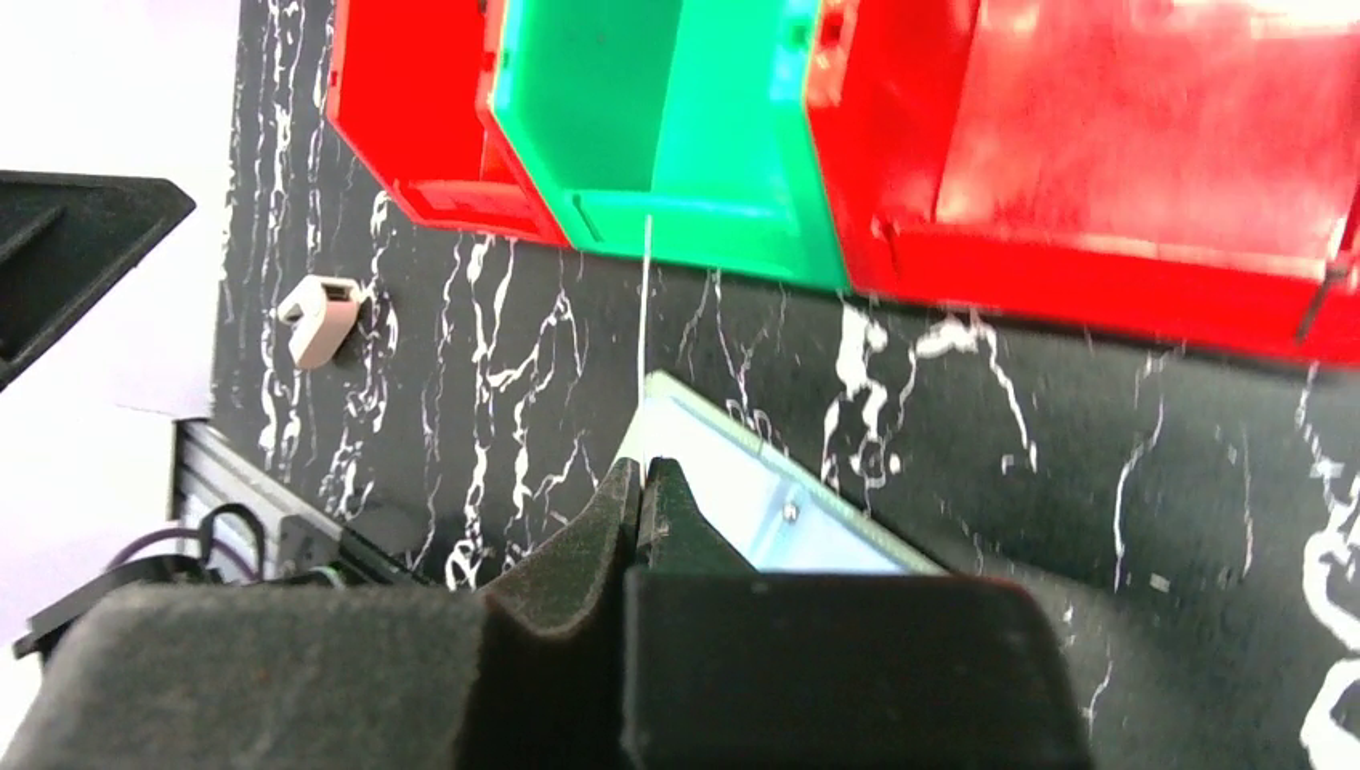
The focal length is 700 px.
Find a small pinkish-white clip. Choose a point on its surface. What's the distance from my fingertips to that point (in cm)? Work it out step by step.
Where the fingertips would meet: pixel (644, 474), depth ≈ 14.9 cm
Small pinkish-white clip: pixel (321, 313), depth ≈ 42.8 cm
Forward = object depth - fingertip depth = 42.8 - 14.9 = 27.9 cm
Right of the fingertips ≈ -21.5 cm
Down from the fingertips ≈ -6.6 cm
Total distance = sqrt(forward^2 + right^2 + down^2) = sqrt(27.9^2 + (-21.5)^2 + (-6.6)^2) = 35.8 cm
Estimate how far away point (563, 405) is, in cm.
33.0
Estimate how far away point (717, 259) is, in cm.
23.6
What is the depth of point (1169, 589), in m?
0.187
